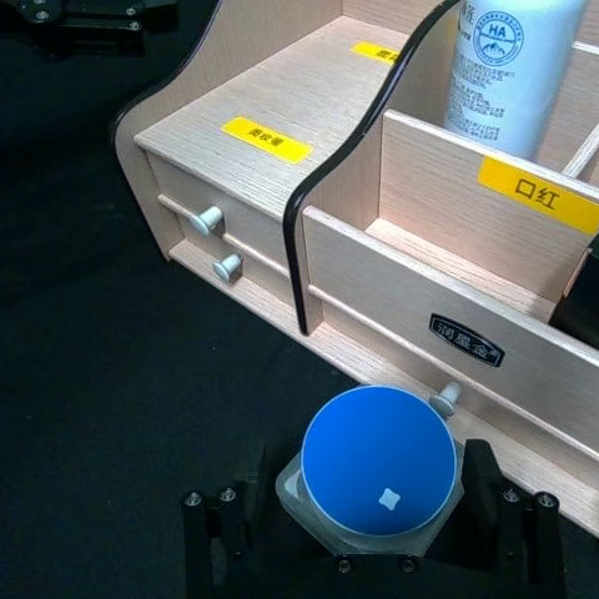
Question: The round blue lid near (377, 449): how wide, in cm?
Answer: approximately 5.3 cm

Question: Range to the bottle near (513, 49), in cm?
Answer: approximately 17.3 cm

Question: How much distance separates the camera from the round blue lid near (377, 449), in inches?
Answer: approximately 6.7 in

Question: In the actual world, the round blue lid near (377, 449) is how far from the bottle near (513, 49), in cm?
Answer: approximately 14.9 cm

